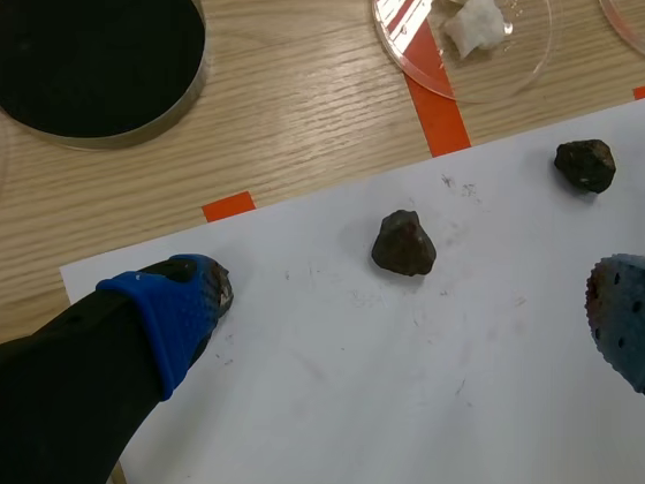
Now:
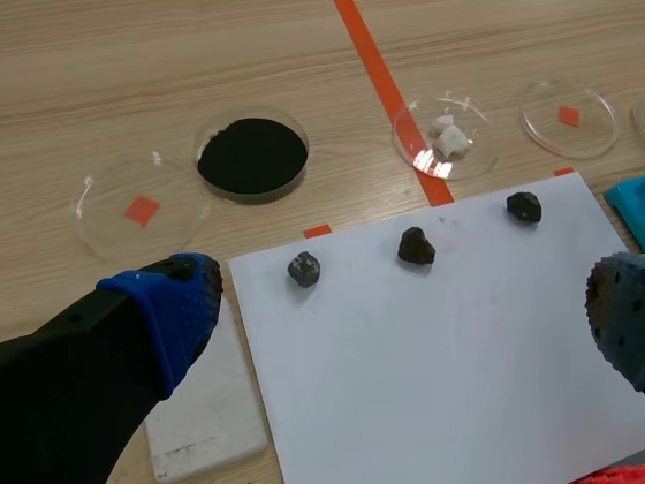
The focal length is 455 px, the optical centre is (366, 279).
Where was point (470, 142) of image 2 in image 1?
[508, 30]
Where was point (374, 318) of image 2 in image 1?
[328, 372]
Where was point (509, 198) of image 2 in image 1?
[564, 147]
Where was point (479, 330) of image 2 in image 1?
[494, 383]
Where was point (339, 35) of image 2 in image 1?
out of view
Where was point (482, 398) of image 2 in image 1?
out of view
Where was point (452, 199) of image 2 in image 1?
[467, 142]
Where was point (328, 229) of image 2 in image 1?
[249, 203]
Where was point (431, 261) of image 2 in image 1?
[427, 270]
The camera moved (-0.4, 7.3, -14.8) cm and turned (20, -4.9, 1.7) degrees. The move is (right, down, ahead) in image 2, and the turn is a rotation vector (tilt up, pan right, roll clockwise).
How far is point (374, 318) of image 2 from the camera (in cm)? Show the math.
Match in image 1: (328, 372)
Lens distortion: small
Corrected for the turn = (328, 372) rotated by (-20, 4.9, -1.7) degrees = (370, 558)
Disparity in y = 558 - 318 = 240 px
Pixels from centre = 558 - 279 = 279 px
Depth = (focal length × move down - pixels from centre × move ahead) / disparity = (455 × 7.3 - 279 × (-14.8)) / 240 = (3321.5 - (-4129.2)) / 240 = 7450.7 / 240 = 31.0 cm
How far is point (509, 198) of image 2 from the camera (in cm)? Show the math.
Match in image 1: (564, 147)
Lens distortion: small
Corrected for the turn = (564, 147) rotated by (-20, 4.9, -1.7) degrees = (601, 301)
Disparity in y = 301 - 198 = 103 px
Pixels from centre = 301 - 279 = 22 px
Depth = (focal length × move down - pixels from centre × move ahead) / disparity = (455 × 7.3 - 22 × (-14.8)) / 103 = (3321.5 - (-325.6)) / 103 = 3647.1 / 103 = 35.4 cm
